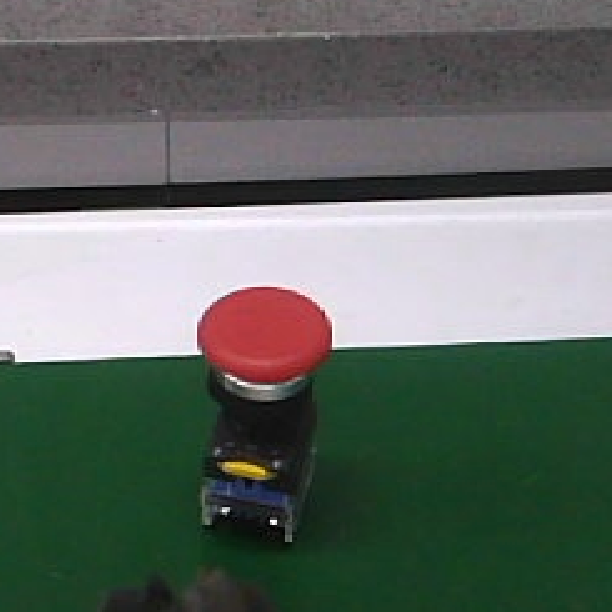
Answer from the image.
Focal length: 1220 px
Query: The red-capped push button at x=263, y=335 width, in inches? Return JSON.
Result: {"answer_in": 1.5}
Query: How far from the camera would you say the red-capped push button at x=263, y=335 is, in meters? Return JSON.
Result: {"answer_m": 0.348}
